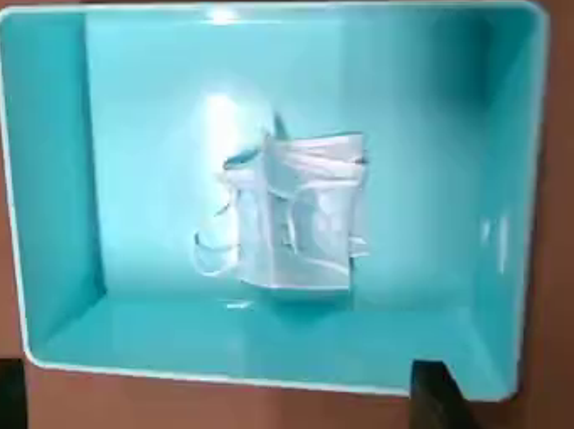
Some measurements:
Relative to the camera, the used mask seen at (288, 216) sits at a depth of 18.6 in.
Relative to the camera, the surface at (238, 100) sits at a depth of 18.8 in.
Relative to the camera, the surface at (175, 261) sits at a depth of 20.5 in.
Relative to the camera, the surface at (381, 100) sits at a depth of 18.4 in.
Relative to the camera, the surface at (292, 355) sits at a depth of 17.9 in.
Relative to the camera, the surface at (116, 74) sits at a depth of 18.9 in.
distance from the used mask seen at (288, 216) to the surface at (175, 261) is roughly 4.2 in
